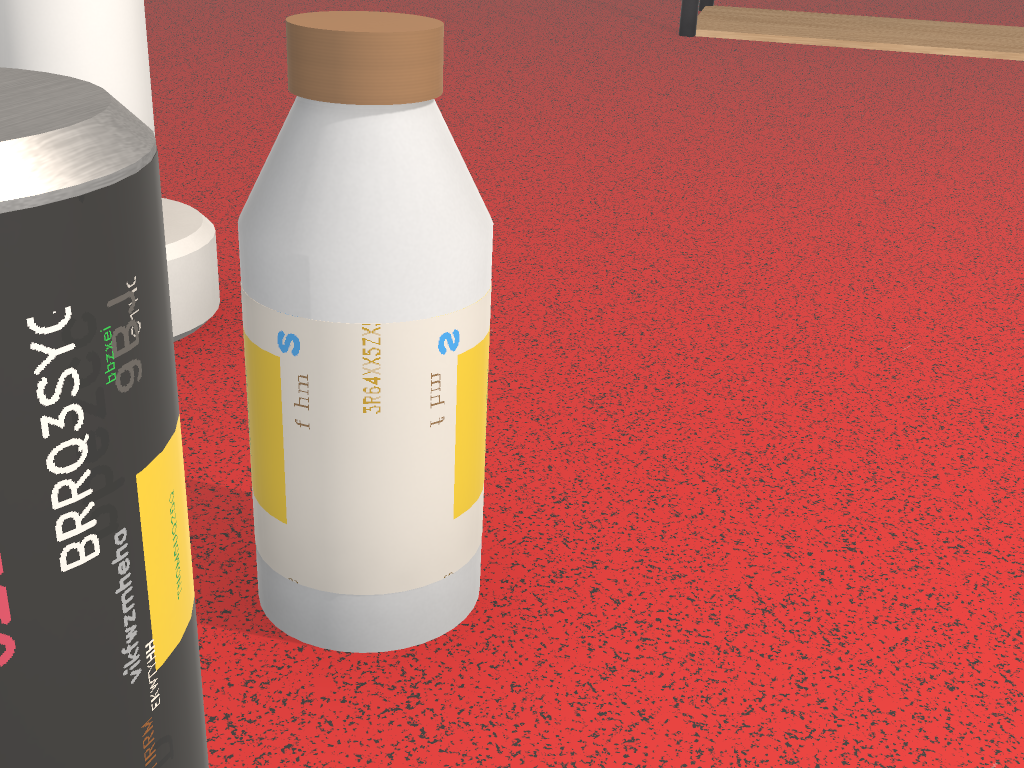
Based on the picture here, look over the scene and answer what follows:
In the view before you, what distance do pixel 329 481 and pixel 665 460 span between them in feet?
0.434

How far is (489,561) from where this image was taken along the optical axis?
0.288 m

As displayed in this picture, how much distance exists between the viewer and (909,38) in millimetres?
1181

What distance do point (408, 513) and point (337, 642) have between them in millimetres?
35

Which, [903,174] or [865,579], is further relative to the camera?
[903,174]

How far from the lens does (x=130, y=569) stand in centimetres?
12.3

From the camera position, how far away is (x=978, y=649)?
0.865 ft

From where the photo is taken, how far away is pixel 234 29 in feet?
3.561

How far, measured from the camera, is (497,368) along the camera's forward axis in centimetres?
39.6

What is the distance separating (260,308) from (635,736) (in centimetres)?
11.3

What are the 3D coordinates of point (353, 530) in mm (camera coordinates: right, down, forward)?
(-33, 30, 240)

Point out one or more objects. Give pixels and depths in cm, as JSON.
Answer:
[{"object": "bottle", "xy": [366, 343], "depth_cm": 22.3}]

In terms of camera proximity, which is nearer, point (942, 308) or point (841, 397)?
point (841, 397)

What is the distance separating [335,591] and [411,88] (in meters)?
0.105

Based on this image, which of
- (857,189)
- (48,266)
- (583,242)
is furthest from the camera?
(857,189)

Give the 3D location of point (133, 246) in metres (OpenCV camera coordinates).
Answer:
(-0.037, -0.013, 0.114)

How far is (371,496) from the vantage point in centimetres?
23.7

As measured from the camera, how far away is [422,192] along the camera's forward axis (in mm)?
221
